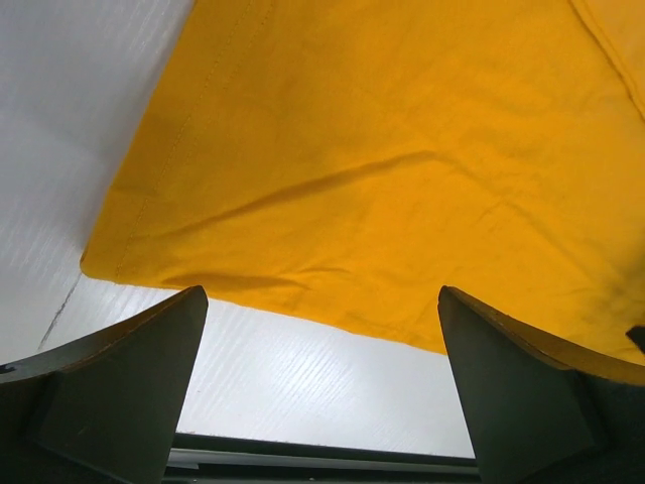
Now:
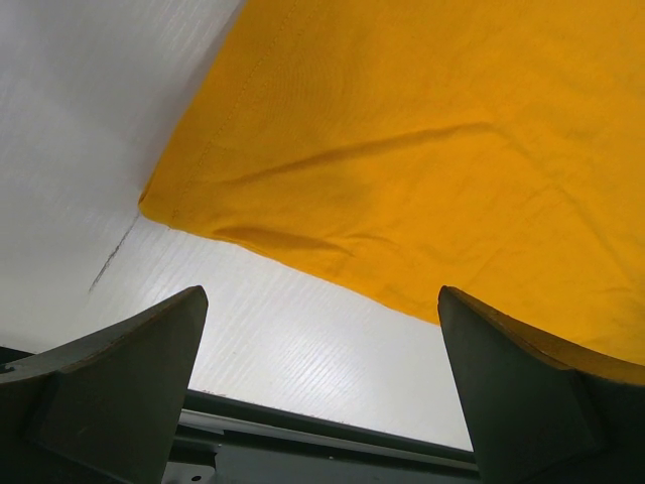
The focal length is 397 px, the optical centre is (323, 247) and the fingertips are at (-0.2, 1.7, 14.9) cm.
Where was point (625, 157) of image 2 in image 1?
[571, 169]
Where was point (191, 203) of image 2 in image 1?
[134, 258]
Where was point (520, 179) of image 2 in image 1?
[470, 200]
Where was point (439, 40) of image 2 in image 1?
[370, 80]
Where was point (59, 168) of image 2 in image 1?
out of view
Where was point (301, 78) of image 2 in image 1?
[233, 128]
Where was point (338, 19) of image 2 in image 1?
[263, 70]
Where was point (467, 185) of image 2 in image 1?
[416, 210]
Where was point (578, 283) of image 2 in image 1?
[542, 289]
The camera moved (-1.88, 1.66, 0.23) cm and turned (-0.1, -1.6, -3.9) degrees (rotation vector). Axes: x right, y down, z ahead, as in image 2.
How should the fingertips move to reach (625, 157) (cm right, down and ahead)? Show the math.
Same point in image 1: (571, 169)
Lens distortion: small
Without the rotation = (571, 169) rotated by (0.1, 1.6, 3.9) degrees = (592, 185)
Disparity in x = 592 - 625 = -33 px
Pixels from centre = 592 - 323 = 269 px
Depth = (focal length * move right - pixels from centre * move ahead) / disparity = (397 * (-1.88) - 269 * 0.23) / (-33) = (-746.36 - 61.87) / (-33) = -808.23 / (-33) = 24.5 cm
Right of the camera ≈ 18.9 cm
Down from the camera ≈ -5.6 cm
Offset = (right, down, depth) - fingertips = (18.9, -5.6, 24.5) - (-0.2, 1.7, 14.9) = (19.1, -7.3, 9.6) cm
Is that point where the fingertips would close? no
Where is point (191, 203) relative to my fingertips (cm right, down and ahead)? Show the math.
Same point in image 1: (134, 258)
Lens distortion: small
Without the rotation = (134, 258) rotated by (0.1, 1.6, 3.9) degrees = (147, 245)
Disparity in x = 147 - 191 = -44 px
Pixels from centre = 147 - 323 = -176 px
Depth = (focal length * move right - pixels from centre * move ahead) / disparity = (397 * (-1.88) - (-176) * 0.23) / (-44) = (-746.36 - (-40.48)) / (-44) = -705.88 / (-44) = 16.0 cm
Right of the camera = (x - centre x) * depth / focal length = (191 - 323) * 16.0 / 397 = -5.3 cm
Down from the camera = (y - centre y) * depth / focal length = (203 - 247) * 16.0 / 397 = -1.8 cm
Offset = (right, down, depth) - fingertips = (-5.3, -1.8, 16.0) - (-0.2, 1.7, 14.9) = (-5.1, -3.5, 1.1) cm
Is that point where the fingertips would close? no
